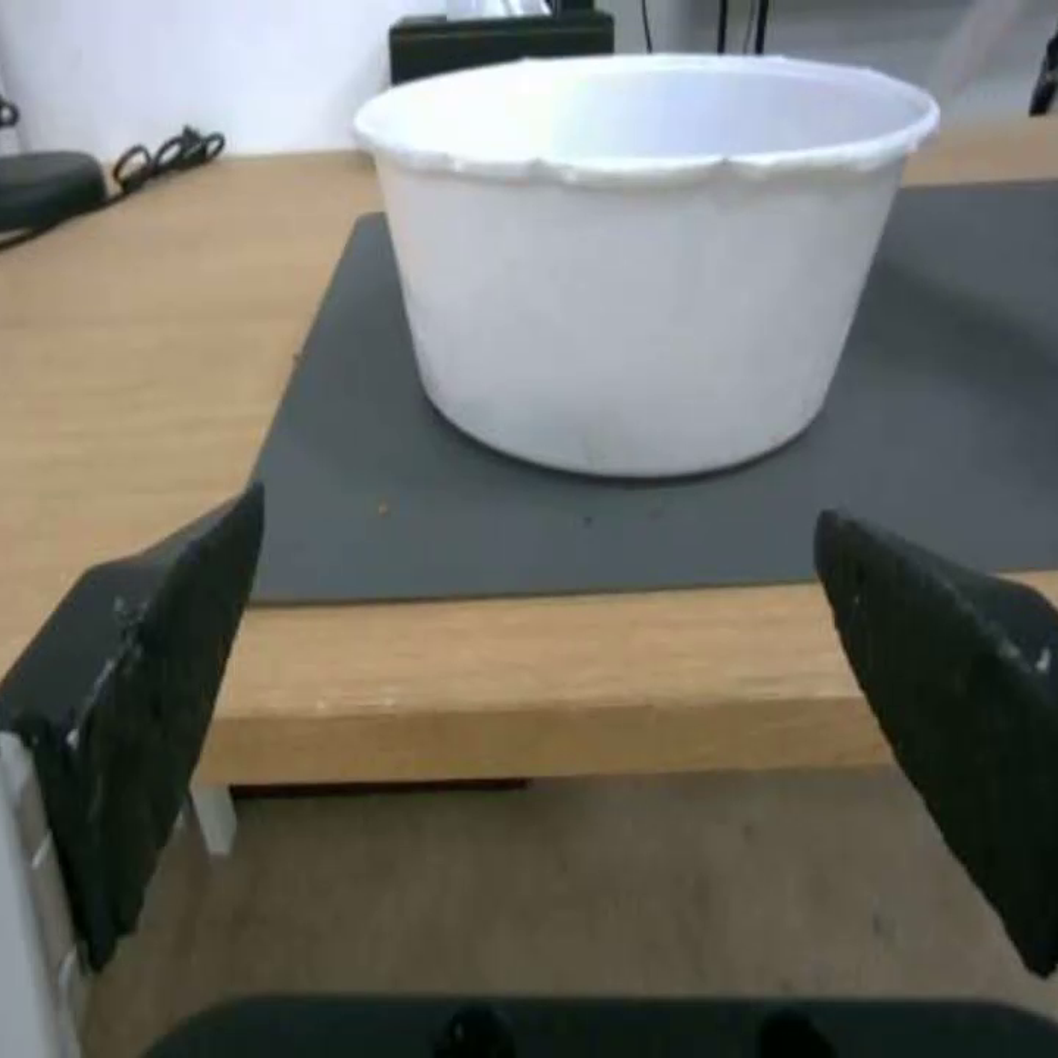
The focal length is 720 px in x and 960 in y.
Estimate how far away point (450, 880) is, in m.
1.061
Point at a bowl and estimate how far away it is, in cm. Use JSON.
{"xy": [644, 266], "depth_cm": 22.9}
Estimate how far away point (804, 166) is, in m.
0.213
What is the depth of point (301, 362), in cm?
37.3
